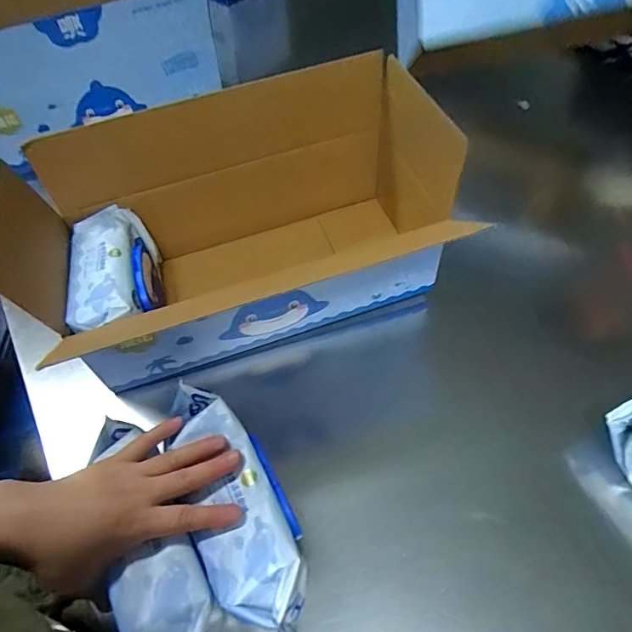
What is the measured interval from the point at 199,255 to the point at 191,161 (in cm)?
15.1

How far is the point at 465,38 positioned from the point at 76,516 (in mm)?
777

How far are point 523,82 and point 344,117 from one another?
42.7 centimetres

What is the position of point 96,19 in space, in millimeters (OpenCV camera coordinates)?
(-332, -445, 736)

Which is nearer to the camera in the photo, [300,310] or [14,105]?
[300,310]

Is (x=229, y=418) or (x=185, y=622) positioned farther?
(x=229, y=418)

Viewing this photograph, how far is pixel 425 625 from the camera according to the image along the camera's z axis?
1.371ft

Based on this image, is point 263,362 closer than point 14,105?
Yes

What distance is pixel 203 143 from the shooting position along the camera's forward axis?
0.568 meters

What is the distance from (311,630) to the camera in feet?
1.384

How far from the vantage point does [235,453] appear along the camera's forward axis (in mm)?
393

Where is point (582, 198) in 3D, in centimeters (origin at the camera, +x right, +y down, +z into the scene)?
(55.5, -24.4, 104.0)

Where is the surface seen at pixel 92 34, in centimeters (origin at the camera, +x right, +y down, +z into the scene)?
(-36.3, -45.5, 79.0)

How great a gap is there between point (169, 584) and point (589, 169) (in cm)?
108.7

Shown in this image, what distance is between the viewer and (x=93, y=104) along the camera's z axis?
85.0 cm

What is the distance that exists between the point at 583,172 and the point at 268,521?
39.85 inches

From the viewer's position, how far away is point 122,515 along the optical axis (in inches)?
13.40

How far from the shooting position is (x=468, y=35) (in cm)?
71.8

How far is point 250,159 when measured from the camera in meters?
0.612

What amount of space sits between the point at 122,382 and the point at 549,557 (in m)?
0.476

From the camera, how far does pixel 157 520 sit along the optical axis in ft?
1.150

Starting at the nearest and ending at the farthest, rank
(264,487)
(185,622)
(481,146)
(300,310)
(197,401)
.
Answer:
(185,622) < (264,487) < (197,401) < (300,310) < (481,146)

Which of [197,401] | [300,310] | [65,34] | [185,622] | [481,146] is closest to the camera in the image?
[185,622]
